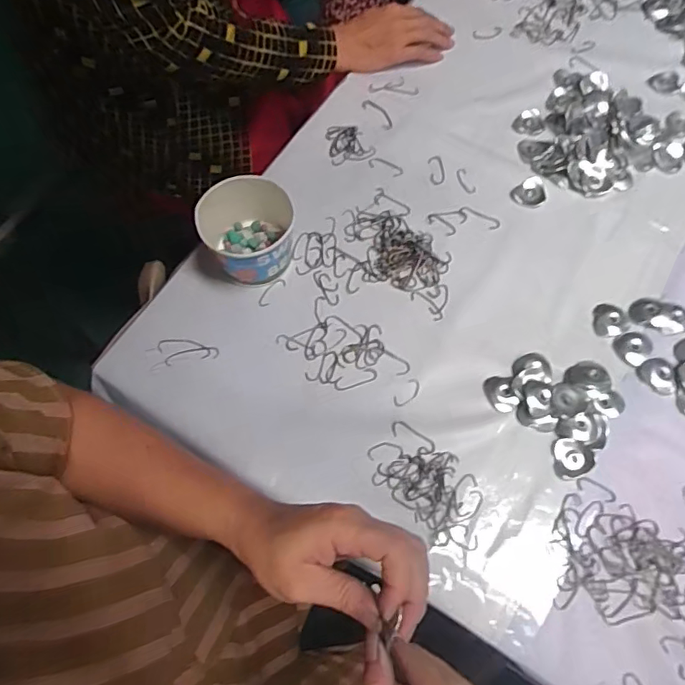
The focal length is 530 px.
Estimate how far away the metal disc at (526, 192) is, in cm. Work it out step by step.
Endpoints: (509, 193), (546, 193)
Real size: about 4.2 cm
Apparent size = 546 - 509 = 37 px
Distance = focal length * real size / apparent size = 530 * 4.2 / 37 = 60.2 cm
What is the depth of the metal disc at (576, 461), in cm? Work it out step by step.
Endpoints: (552, 458), (594, 458)
Real size: about 3.9 cm
Apparent size = 594 - 552 = 42 px
Distance = focal length * real size / apparent size = 530 * 3.9 / 42 = 49.2 cm
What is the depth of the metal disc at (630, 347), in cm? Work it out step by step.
Endpoints: (618, 335), (642, 362)
Real size: about 3.7 cm
Apparent size = sqrt((642 - 618)^2 + (362 - 335)^2) = 36 px
Distance = focal length * real size / apparent size = 530 * 3.7 / 36 = 54.5 cm
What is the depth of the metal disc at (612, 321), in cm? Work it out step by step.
Endpoints: (591, 321), (628, 321)
Real size: about 3.8 cm
Apparent size = 628 - 591 = 37 px
Distance = focal length * real size / apparent size = 530 * 3.8 / 37 = 54.4 cm
